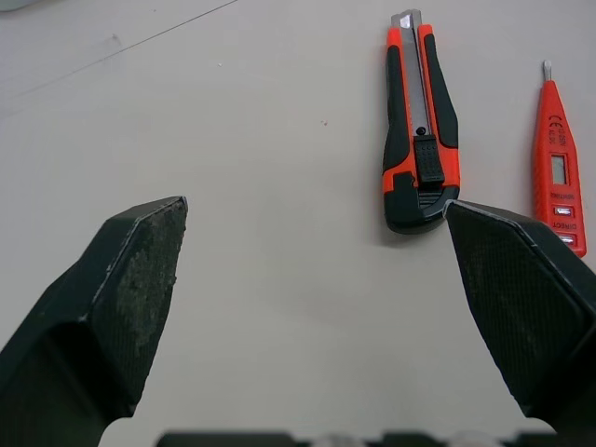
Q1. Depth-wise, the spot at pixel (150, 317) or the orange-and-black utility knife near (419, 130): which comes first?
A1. The spot at pixel (150, 317)

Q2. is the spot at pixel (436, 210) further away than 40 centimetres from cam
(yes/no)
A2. No

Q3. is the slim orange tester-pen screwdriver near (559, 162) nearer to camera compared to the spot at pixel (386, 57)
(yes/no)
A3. Yes

